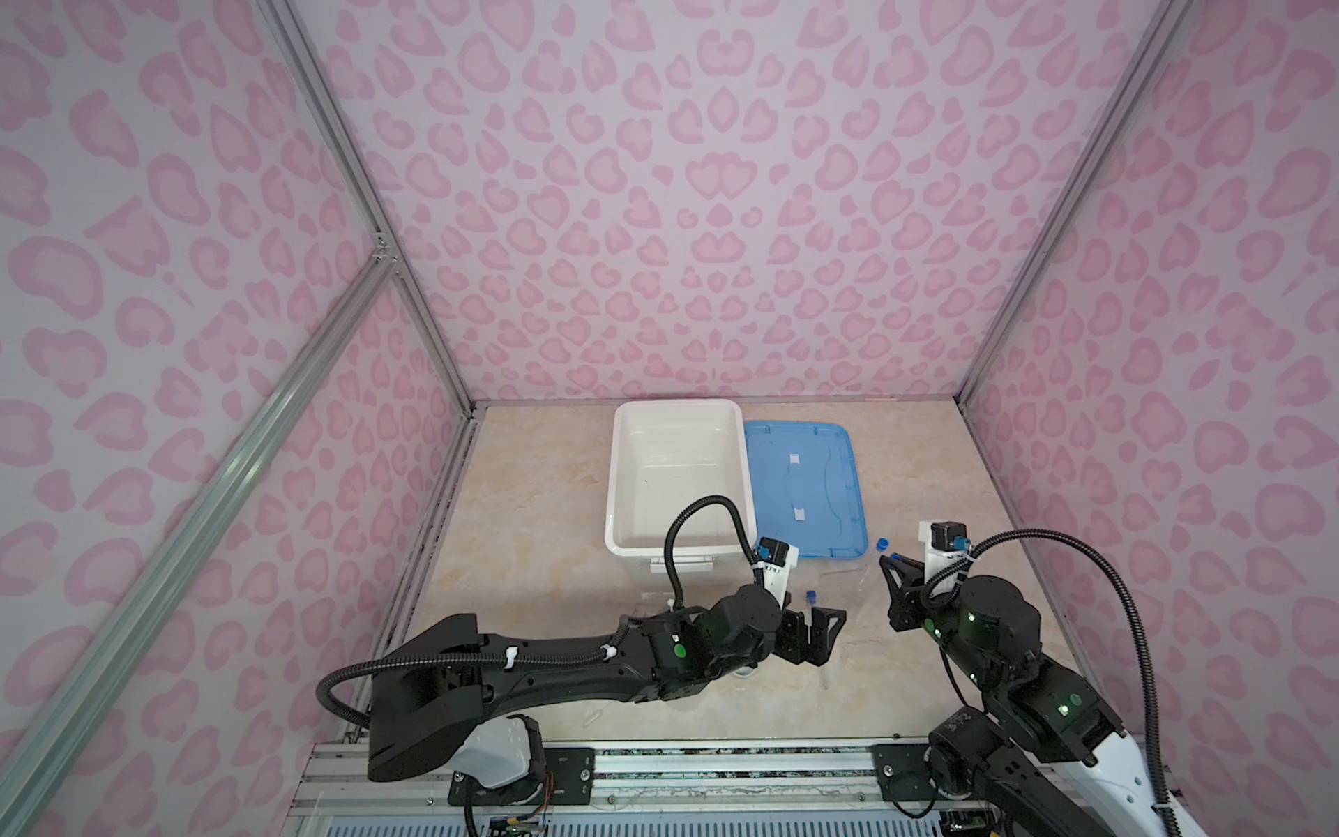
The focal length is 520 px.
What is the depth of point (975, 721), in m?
0.669
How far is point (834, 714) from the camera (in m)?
0.808
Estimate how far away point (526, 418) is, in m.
1.211
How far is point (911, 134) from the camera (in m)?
0.838
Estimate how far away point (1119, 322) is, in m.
0.833
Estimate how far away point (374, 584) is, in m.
0.935
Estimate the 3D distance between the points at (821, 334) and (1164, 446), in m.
0.600
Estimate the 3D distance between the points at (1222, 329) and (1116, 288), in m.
0.184
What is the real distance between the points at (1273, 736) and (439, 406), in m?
1.448
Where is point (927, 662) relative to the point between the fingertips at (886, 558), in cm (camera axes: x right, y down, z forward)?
11.2, 19.6, 11.8
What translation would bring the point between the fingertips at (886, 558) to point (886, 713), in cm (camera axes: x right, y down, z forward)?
2.7, 25.5, 6.9
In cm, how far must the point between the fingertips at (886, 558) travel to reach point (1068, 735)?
28.6
